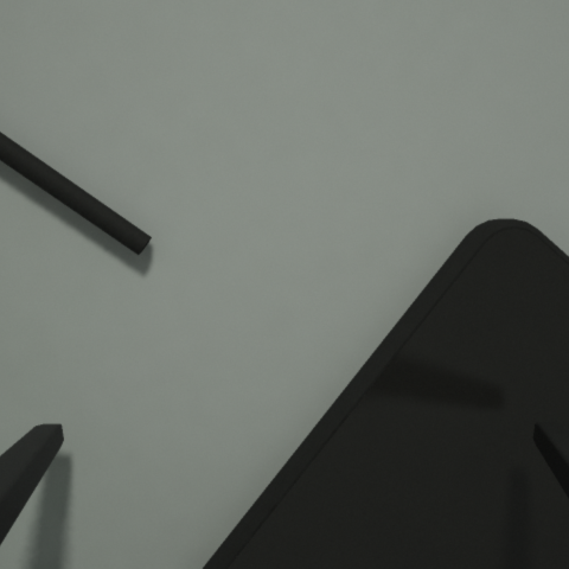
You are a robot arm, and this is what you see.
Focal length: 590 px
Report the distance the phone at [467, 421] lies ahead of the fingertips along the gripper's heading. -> 8 millimeters.
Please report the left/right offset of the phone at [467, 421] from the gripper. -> 36 millimeters to the right, approximately.
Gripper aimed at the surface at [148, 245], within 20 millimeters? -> No.
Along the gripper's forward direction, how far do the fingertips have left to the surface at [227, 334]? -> About 14 millimeters.
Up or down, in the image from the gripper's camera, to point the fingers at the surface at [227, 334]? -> That's a move up.
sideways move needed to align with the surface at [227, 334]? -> Maybe 15 millimeters to the left.
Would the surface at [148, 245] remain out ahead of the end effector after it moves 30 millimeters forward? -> No.
